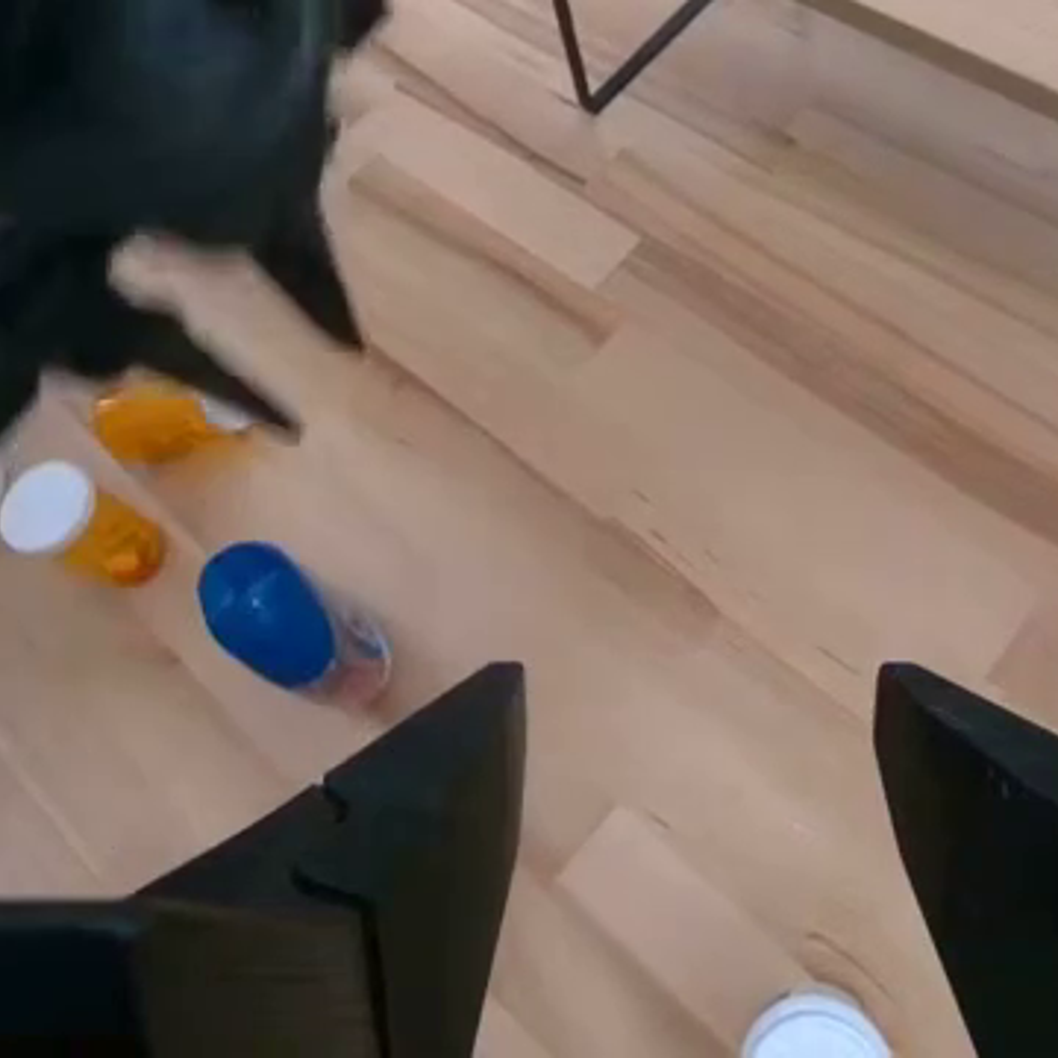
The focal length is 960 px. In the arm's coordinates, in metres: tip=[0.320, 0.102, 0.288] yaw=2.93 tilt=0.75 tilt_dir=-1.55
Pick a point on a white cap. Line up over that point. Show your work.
White cap: pixel (45, 518)
Going straight down, the gripper lands at: (803, 844)
Offset right in the image ~ -0.327 m
Offset up in the image ~ 0.137 m
Image right, in the arm's axes = (cos(yaw), sin(yaw)) = (cos(2.93), sin(2.93)) = (-0.978, 0.210)
Image up, in the arm's axes = (-sin(yaw), cos(yaw)) = (-0.210, -0.978)
Move = offset right * image right + offset up * image up = -0.327 * (-0.978, 0.210) + 0.137 * (-0.210, -0.978) = (0.291, -0.203) m
Target = tip + move = (0.320, 0.102) + (0.291, -0.203) = (0.611, -0.101) m
Length of the move = sqrt(0.291**2 + (-0.203)**2) = 0.355 m
Lined up before moving (within 0.02 m)? 0.355 >= 0.02, so no
